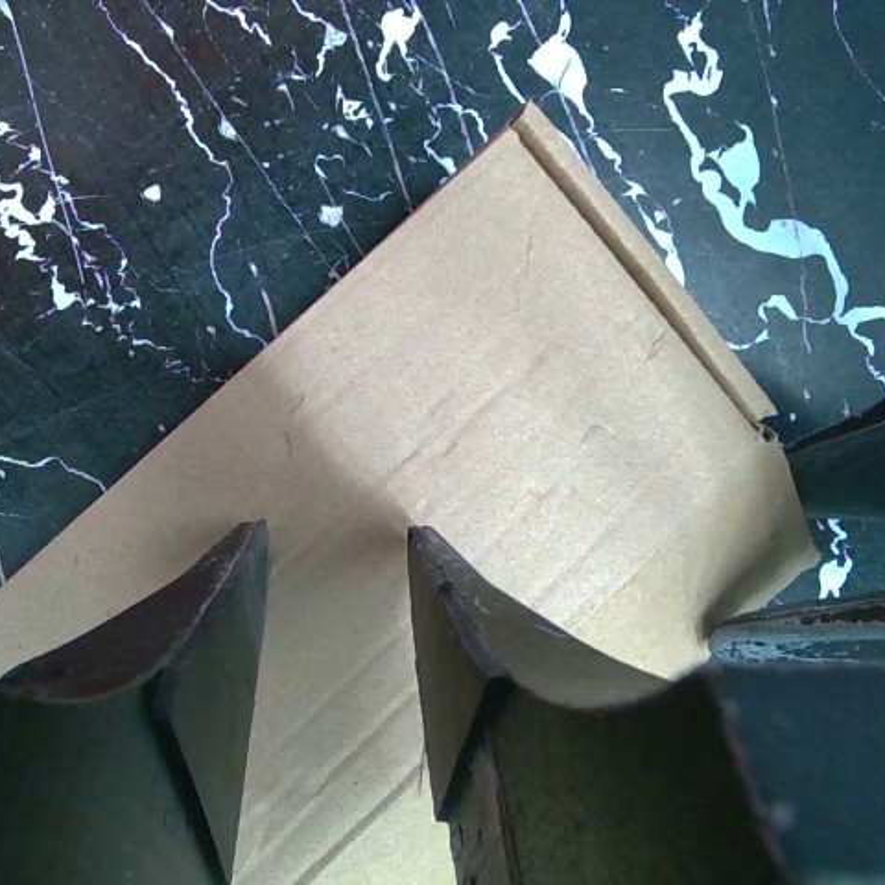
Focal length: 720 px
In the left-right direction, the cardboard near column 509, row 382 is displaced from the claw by 37 mm to the right.
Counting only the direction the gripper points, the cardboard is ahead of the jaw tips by 29 mm.
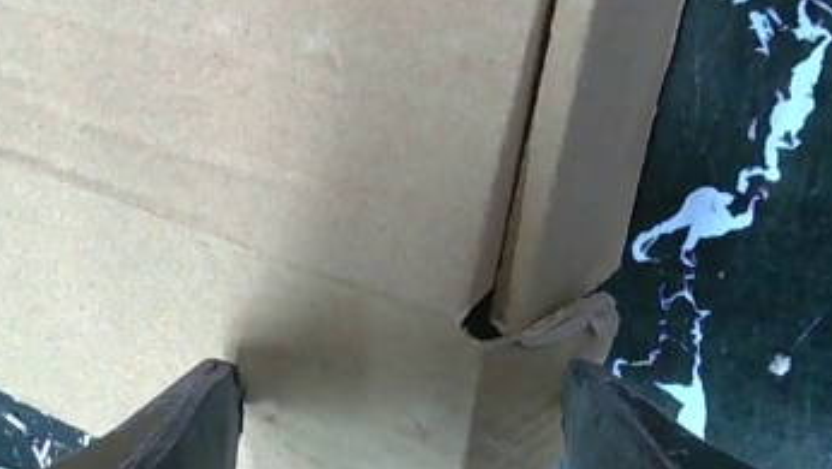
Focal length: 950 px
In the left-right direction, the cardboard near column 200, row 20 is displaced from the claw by 31 mm to the left.
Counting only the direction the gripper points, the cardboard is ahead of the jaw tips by 40 mm.
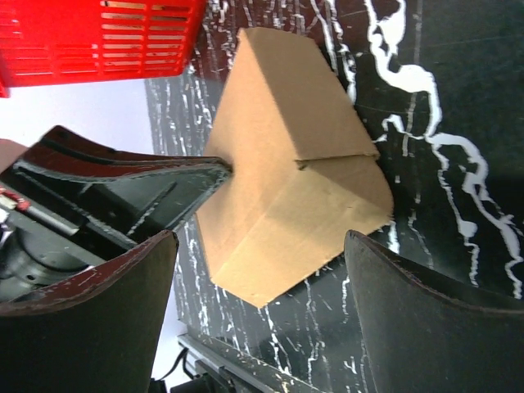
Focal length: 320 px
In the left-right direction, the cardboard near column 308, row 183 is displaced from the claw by 21 mm to the right.
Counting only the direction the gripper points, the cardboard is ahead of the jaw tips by 19 mm.
